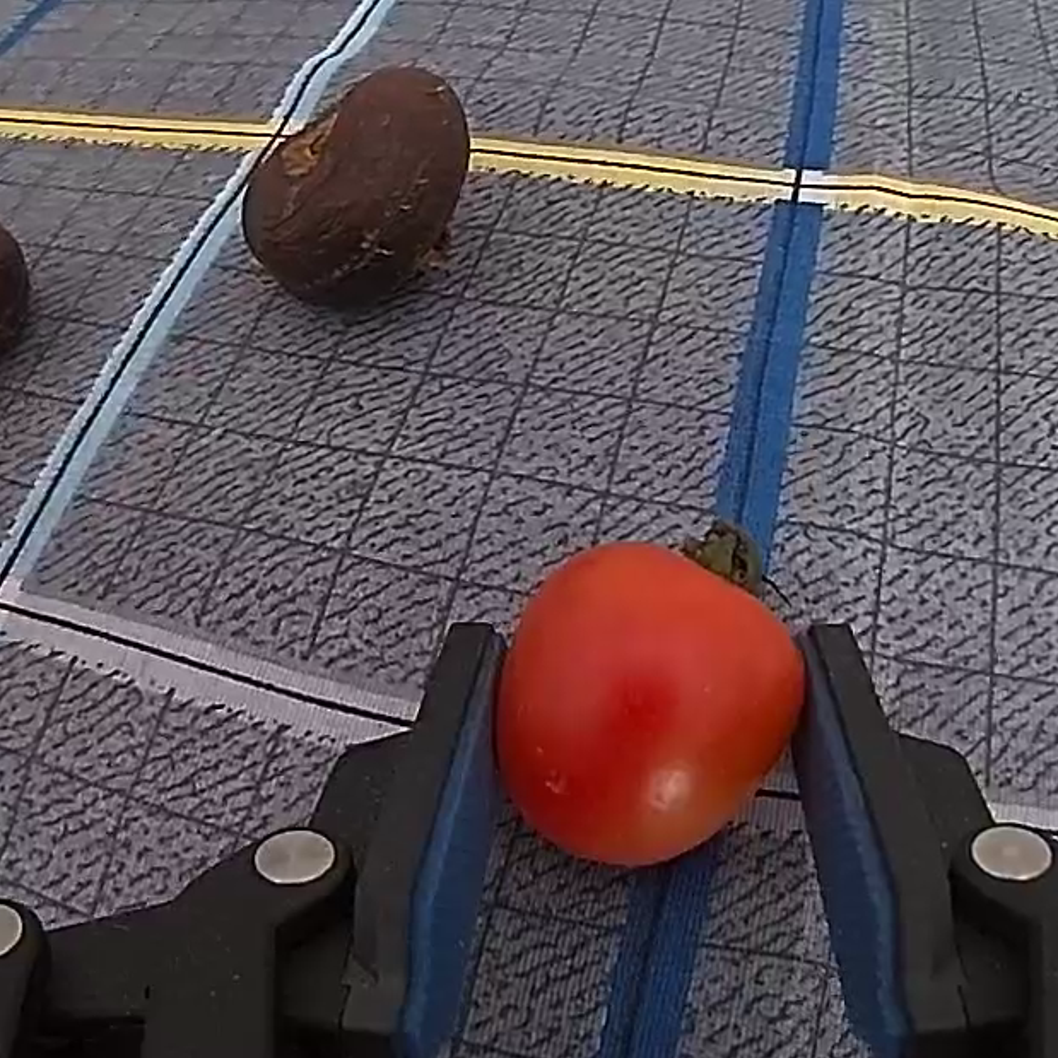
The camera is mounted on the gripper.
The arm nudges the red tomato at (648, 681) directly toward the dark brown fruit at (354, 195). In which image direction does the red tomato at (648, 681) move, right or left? Left.
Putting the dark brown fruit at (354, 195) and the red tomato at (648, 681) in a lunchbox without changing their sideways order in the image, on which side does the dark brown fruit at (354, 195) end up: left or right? Left.
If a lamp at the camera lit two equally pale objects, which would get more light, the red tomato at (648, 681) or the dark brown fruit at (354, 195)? The red tomato.
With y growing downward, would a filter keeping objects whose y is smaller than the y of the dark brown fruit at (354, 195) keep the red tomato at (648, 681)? No.
